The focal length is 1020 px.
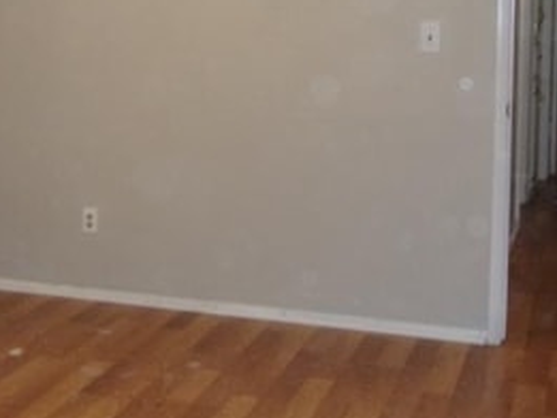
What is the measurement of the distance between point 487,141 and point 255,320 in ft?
4.03

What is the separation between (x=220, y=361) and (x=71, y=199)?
1.15 meters

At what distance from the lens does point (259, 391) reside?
369cm

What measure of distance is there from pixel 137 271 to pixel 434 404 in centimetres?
155

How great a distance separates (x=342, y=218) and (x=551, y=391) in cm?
104

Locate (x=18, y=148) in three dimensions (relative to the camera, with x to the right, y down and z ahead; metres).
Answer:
(-1.20, -0.28, 4.64)

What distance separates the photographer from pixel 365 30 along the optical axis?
13.4 ft

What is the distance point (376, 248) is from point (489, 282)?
46 cm

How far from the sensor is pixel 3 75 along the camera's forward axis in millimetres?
4593

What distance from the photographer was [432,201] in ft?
13.6

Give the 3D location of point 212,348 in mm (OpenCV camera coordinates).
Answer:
(-262, 541, 4084)

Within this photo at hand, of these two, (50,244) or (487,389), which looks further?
(50,244)

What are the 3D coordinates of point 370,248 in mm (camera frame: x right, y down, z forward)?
(370, 155, 4262)

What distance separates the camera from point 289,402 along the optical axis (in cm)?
361

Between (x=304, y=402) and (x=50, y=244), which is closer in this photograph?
(x=304, y=402)

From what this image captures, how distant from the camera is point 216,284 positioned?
4485 mm

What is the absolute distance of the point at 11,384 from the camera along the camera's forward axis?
368 centimetres

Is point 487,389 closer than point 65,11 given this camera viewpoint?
Yes

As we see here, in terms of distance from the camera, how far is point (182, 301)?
4545 millimetres

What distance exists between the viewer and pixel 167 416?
3457mm

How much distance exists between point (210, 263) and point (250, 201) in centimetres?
34
